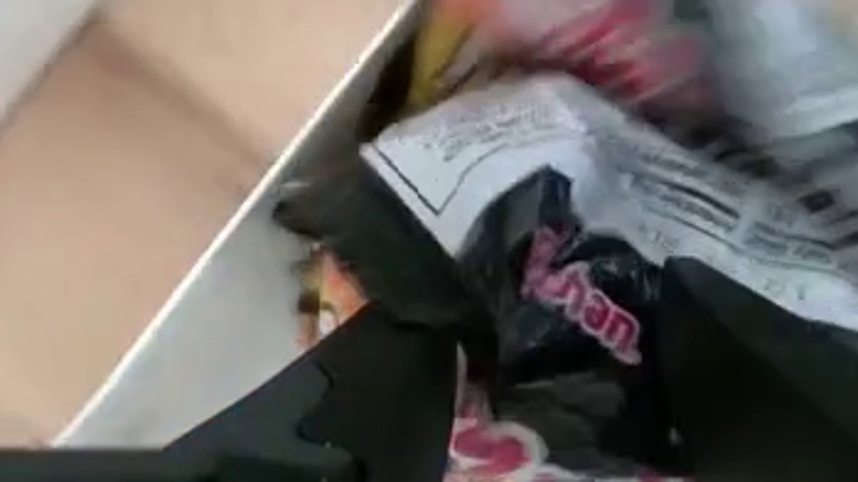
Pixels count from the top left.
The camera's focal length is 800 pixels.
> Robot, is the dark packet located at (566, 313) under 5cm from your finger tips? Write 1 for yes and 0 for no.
1
